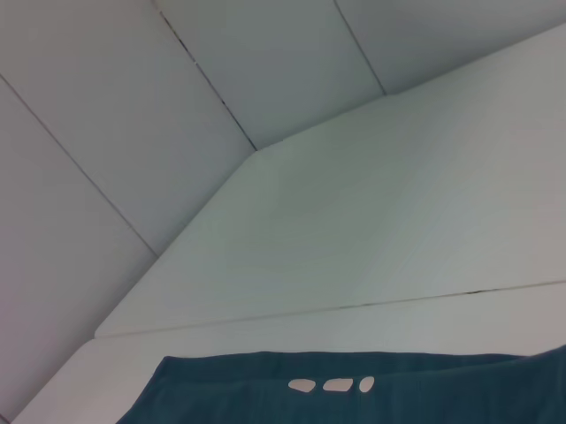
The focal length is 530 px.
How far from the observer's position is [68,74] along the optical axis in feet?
3.36

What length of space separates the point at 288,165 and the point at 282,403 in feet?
2.10

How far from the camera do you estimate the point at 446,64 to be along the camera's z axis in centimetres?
96.3

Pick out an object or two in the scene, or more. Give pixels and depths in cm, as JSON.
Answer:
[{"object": "shirt", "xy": [354, 393], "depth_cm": 44.1}]

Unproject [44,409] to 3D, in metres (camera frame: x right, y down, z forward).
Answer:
(-0.360, 0.290, 0.801)

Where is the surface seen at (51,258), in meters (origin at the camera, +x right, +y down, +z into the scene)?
(-0.419, 0.078, 0.959)

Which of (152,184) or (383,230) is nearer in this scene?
(383,230)

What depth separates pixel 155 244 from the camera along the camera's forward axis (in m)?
1.11

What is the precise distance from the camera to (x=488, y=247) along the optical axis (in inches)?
19.57

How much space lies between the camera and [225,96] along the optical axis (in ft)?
4.11

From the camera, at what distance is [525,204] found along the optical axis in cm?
51.9

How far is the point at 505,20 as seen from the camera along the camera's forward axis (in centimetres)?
87.8

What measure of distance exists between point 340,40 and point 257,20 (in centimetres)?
17.9

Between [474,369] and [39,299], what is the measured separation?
30.95 inches

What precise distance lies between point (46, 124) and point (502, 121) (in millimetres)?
772

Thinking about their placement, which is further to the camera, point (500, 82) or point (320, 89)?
point (320, 89)

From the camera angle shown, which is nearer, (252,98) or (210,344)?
(210,344)

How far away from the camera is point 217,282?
31.55 inches
